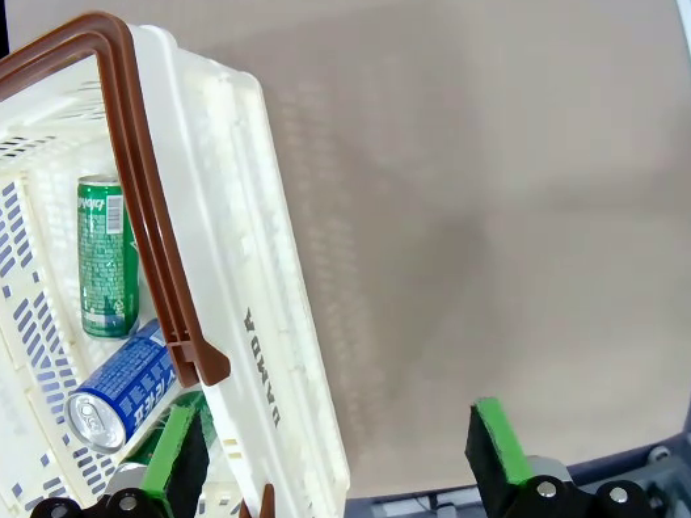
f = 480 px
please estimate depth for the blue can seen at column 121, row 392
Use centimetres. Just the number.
29.0
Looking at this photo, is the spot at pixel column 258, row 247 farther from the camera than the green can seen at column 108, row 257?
No.
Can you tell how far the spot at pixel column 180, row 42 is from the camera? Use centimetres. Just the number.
33.9
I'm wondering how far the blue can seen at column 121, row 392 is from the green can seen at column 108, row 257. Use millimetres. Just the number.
110
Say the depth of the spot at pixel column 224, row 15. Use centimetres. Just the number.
33.0
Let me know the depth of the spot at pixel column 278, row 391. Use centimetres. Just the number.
27.7
